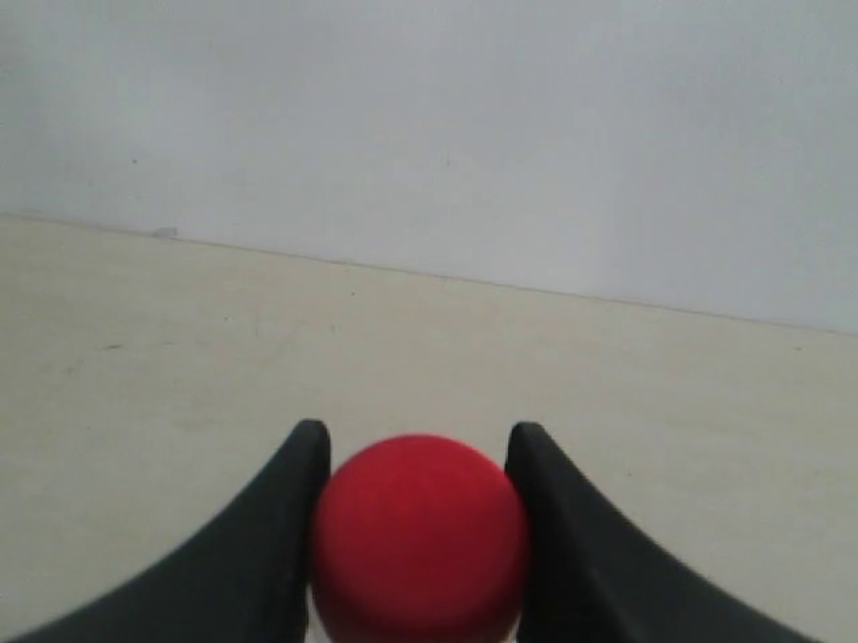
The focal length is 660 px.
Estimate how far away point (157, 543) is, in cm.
33.2
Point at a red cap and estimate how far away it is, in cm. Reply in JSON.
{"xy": [418, 543], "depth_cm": 8.9}
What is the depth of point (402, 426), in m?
0.40
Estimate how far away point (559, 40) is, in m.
0.37
